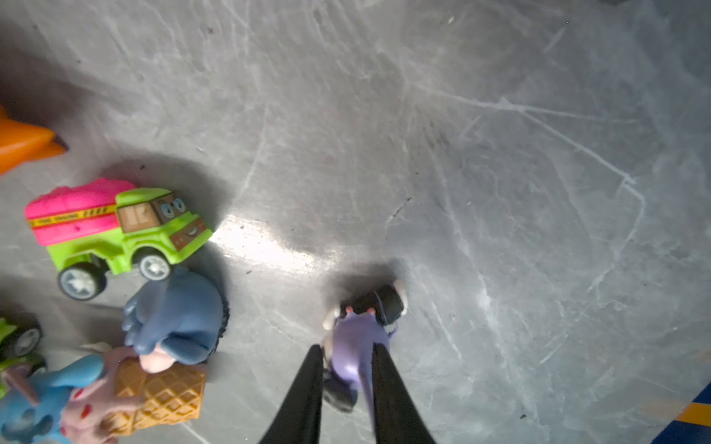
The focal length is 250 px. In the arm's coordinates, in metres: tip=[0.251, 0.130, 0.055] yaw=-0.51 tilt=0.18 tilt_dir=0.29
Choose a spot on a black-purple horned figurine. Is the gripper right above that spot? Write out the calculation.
Black-purple horned figurine: at (355, 333)
Going straight down, the gripper lands at: (343, 317)
Gap right in the picture ≈ 0.005 m
Gap up in the picture ≈ -0.004 m
Picture right, in the arm's axes = (cos(yaw), sin(yaw)) = (cos(-0.51), sin(-0.51)) = (0.873, -0.488)
Picture up, in the arm's axes = (-sin(yaw), cos(yaw)) = (0.488, 0.873)
Move = gap right × picture right + gap up × picture up = 0.005 × (0.873, -0.488) + (-0.004) × (0.488, 0.873) = (0.002, -0.006) m
Goal = tip + move = (0.251, 0.130) + (0.002, -0.006) = (0.253, 0.124) m
Length of the move = √(0.002² + (-0.006)²) = 0.006 m
Lined up (within 0.02 m)? 0.006 < 0.02, so yes
